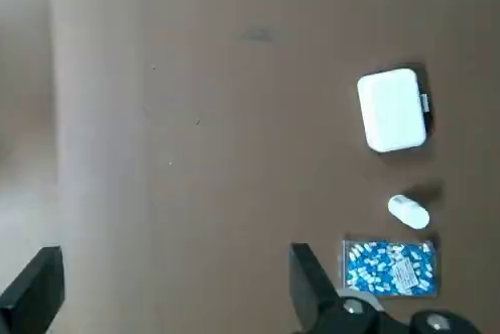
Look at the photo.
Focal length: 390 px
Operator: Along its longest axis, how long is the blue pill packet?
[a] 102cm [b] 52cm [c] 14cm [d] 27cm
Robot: c
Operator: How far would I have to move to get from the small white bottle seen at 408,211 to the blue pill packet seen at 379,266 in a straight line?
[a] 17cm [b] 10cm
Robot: b
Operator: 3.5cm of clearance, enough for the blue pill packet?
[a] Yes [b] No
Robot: b
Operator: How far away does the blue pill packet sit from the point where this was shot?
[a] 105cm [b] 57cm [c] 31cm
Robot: b
